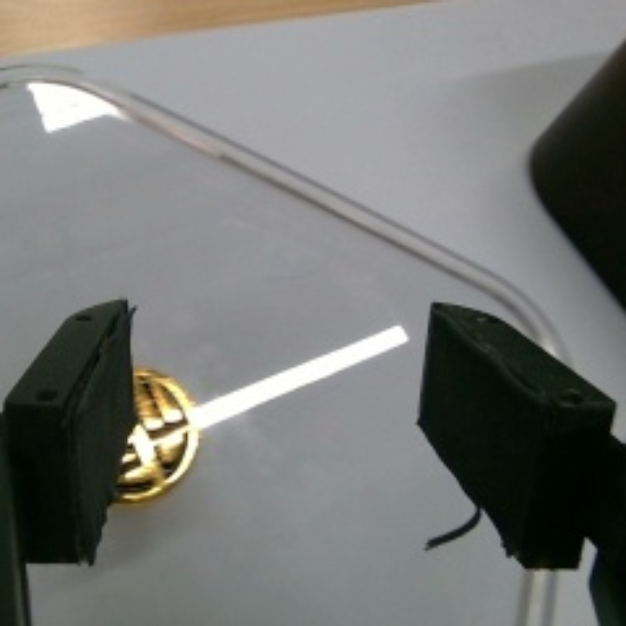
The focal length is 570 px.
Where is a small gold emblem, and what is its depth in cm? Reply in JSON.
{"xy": [163, 447], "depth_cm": 15.8}
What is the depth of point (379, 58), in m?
0.28
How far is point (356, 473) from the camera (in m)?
0.18
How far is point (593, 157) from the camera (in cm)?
21.9
